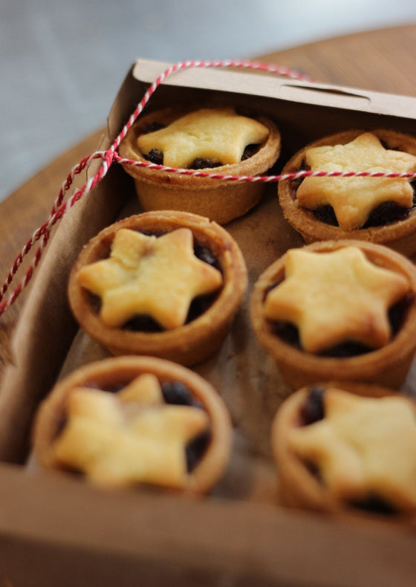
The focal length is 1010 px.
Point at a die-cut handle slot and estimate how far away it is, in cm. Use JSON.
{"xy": [325, 96], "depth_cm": 44.0}
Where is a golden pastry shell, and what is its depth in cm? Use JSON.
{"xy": [125, 376], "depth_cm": 35.9}
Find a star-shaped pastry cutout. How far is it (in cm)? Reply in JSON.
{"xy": [128, 435], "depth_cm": 32.9}
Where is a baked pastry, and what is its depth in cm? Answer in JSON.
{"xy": [134, 425], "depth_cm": 33.2}
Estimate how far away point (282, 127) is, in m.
0.467
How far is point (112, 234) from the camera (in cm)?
41.3
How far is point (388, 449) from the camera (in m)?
0.322
